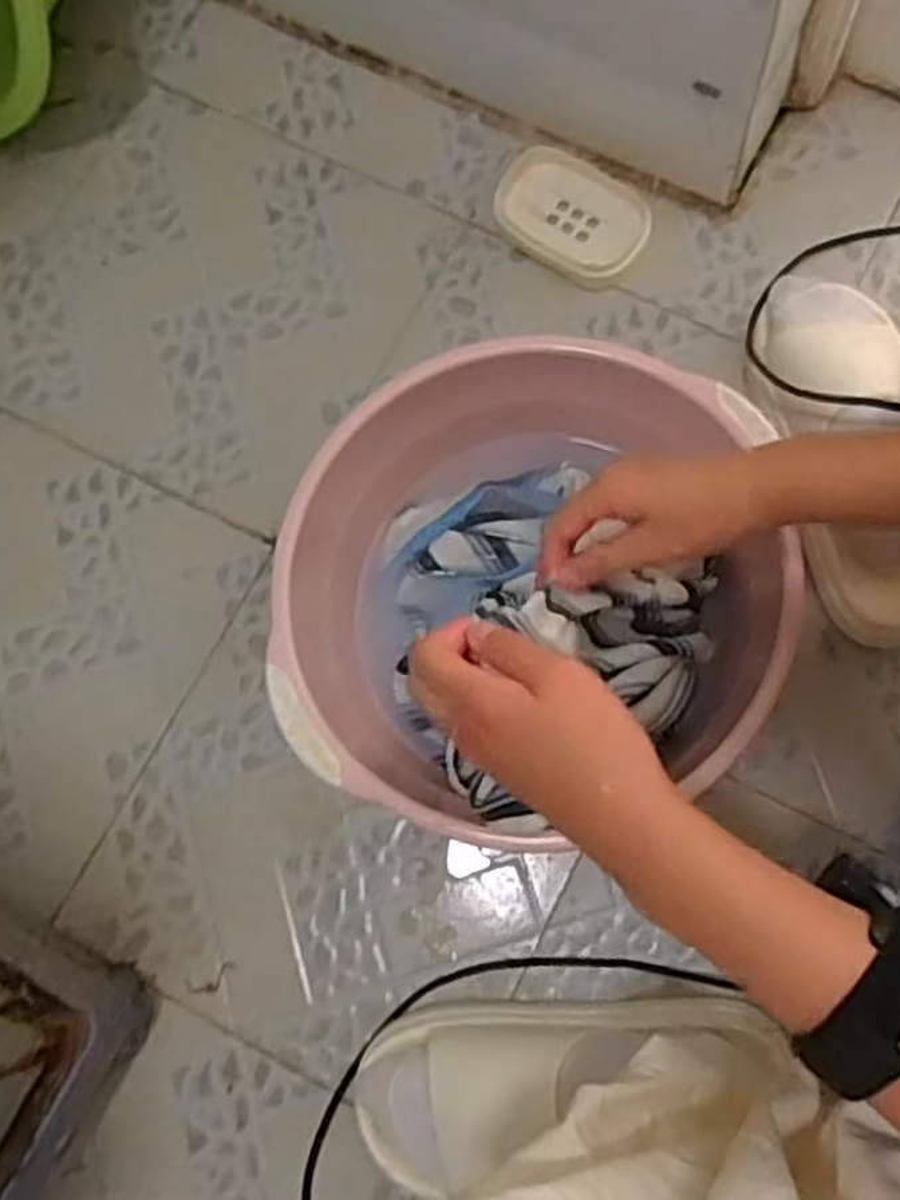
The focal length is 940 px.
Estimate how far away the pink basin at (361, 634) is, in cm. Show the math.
Opposite edges: (272, 593), (805, 593)
Physical span: about 34.6 cm
Span in the image = 805 - 272 = 533 px
Distance from the camera = focal length * physical span / span in the image = 940 * 34.6 / 533 = 61.0 cm
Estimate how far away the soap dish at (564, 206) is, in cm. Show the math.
Opposite edges: (500, 177), (639, 254)
Physical span: about 12.3 cm
Span in the image = sqrt((639 - 500)^2 + (254 - 177)^2) = 159 px
Distance from the camera = focal length * physical span / span in the image = 940 * 12.3 / 159 = 72.7 cm
